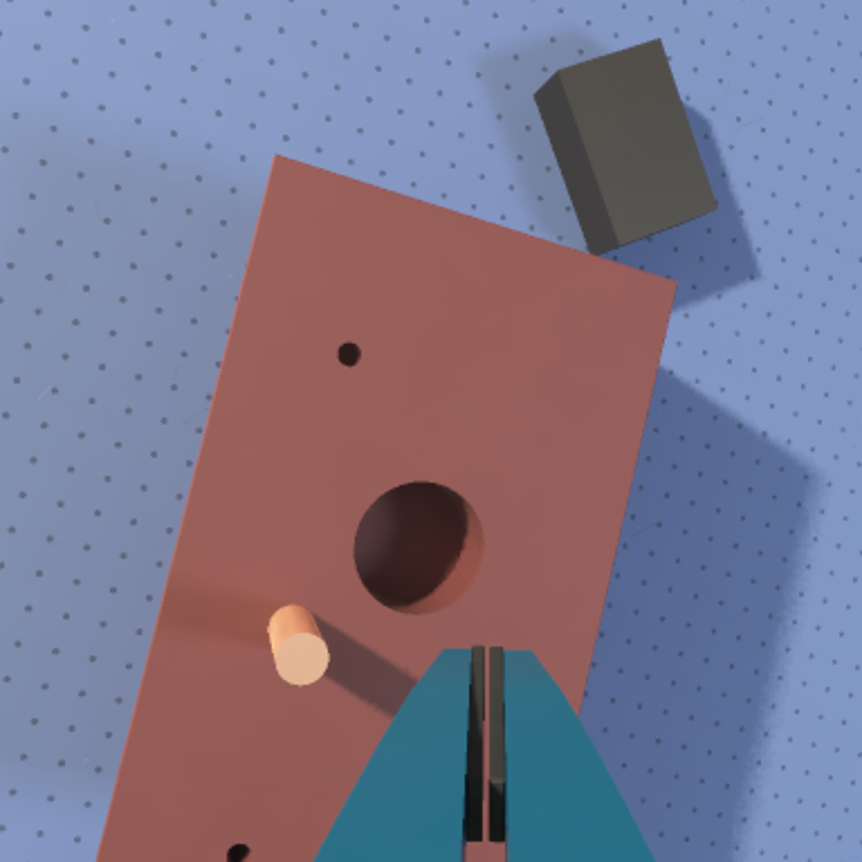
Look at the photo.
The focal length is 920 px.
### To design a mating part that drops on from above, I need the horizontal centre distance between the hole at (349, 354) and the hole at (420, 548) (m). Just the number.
0.053

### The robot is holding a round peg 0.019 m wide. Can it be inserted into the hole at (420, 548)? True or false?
True

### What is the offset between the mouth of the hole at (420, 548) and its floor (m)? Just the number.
0.022

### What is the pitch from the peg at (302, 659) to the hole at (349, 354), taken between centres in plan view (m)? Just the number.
0.070

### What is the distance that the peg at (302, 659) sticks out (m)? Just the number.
0.031

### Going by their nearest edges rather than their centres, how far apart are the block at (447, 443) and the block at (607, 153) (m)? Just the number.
0.020

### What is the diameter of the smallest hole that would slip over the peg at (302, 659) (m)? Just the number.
0.011

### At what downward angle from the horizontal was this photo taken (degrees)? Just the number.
77

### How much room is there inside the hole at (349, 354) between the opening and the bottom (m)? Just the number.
0.006

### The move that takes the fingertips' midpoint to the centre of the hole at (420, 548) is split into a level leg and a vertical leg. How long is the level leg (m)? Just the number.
0.012

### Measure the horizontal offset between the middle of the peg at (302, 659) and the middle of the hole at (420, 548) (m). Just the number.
0.037

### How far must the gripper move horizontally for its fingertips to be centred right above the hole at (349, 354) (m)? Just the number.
0.063

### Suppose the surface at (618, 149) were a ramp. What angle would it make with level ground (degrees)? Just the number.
0

